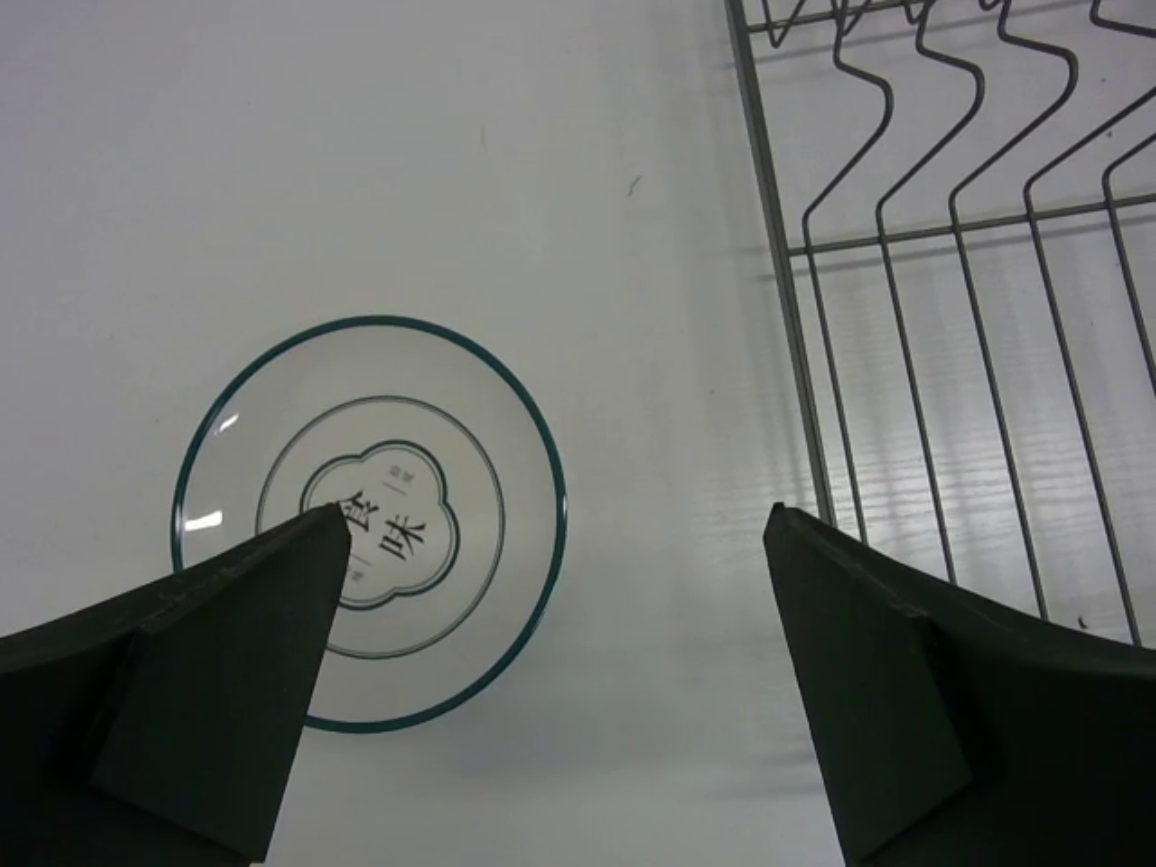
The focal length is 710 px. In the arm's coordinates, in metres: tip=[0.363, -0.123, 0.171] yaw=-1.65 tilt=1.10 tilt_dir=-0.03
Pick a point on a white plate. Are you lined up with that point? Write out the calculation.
White plate: at (387, 416)
Spot straight below the gripper: (607, 561)
Offset right in the picture ≈ -0.101 m
Offset up in the picture ≈ 0.067 m
Picture right, in the arm's axes = (cos(yaw), sin(yaw)) = (cos(-1.65), sin(-1.65)) = (-0.079, -0.997)
Picture up, in the arm's axes = (-sin(yaw), cos(yaw)) = (0.997, -0.079)
Move = offset right × picture right + offset up × picture up = -0.101 × (-0.079, -0.997) + 0.067 × (0.997, -0.079) = (0.075, 0.095) m
New position = tip + move = (0.363, -0.123) + (0.075, 0.095) = (0.438, -0.028) m
Distance to move = √(0.075² + 0.095²) = 0.121 m
Lined up (within 0.02 m)? 0.121 ≥ 0.02, so no
